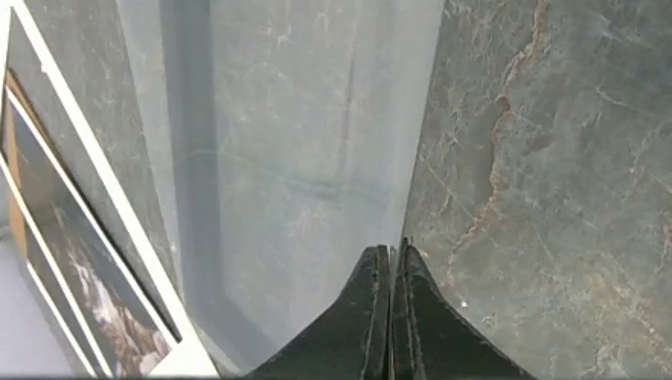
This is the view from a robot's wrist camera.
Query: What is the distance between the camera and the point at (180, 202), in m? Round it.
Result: 0.42 m
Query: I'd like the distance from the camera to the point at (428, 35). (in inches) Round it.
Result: 8 in
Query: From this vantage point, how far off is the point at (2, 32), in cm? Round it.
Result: 59 cm
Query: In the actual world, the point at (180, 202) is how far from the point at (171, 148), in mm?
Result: 36 mm
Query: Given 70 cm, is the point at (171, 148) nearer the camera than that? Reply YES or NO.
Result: YES
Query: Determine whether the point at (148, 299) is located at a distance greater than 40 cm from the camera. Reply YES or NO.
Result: YES
